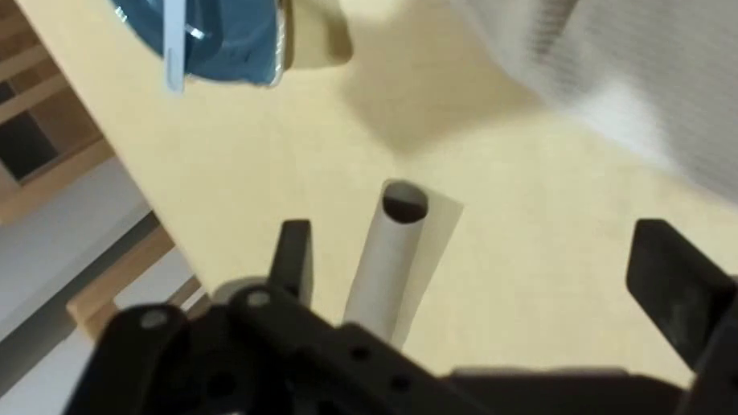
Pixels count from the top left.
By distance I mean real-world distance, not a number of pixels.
Prompt: How far apart, point to point, are the spot at x=696, y=68 and the spot at x=457, y=98? A rough figure will do.
Response: From the spot at x=696, y=68 to the spot at x=457, y=98 it is 148 millimetres.

Prompt: Distance of the spot at x=540, y=200 from the lens? A rough figure will do.
Response: From where the picture was taken, the spot at x=540, y=200 is about 438 millimetres away.

Prompt: I need to know which of the spot at x=471, y=67 and the spot at x=346, y=124 is farther from the camera.
Response: When the spot at x=471, y=67 and the spot at x=346, y=124 are compared by camera distance, the farther is the spot at x=346, y=124.

Prompt: What distance is the spot at x=215, y=4 from the camera at? A rough figure will do.
Response: The spot at x=215, y=4 is at a depth of 460 millimetres.

Prompt: Please report the distance between the lens and the spot at x=696, y=68. A rough figure will do.
Response: Relative to the camera, the spot at x=696, y=68 sits at a depth of 346 millimetres.

